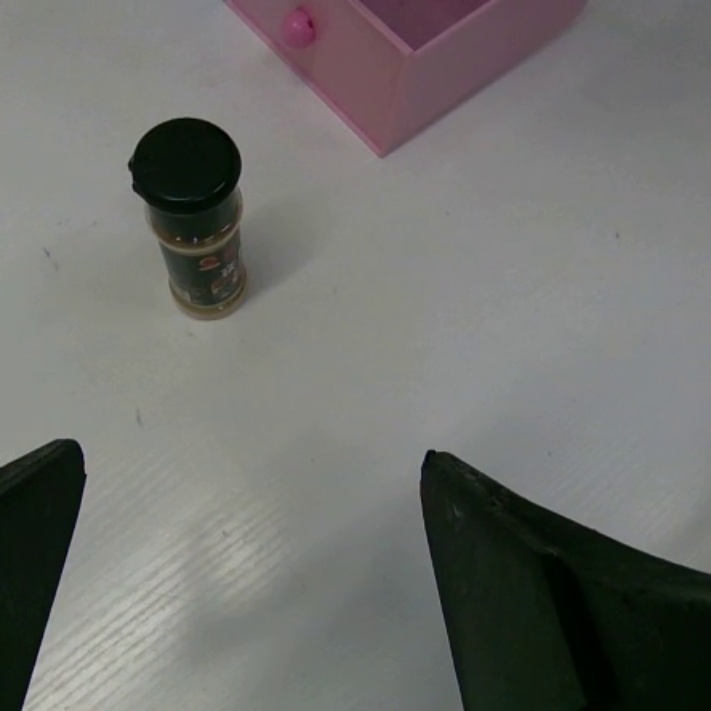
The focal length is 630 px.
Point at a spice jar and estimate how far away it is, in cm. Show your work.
Pixel: (186, 164)
Edge pixels: (148, 220), (241, 216)
Size in the image = √((241 − 148)² + (220 − 216)²) = 93 px
Actual size ≈ 3.7 cm
Depth = focal length × actual size ÷ size in the image = 630 × 3.7 ÷ 93 = 25.1 cm
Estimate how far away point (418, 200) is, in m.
0.343
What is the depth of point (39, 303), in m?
0.323
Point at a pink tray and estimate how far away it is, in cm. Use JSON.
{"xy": [389, 63], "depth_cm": 29.5}
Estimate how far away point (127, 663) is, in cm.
27.3
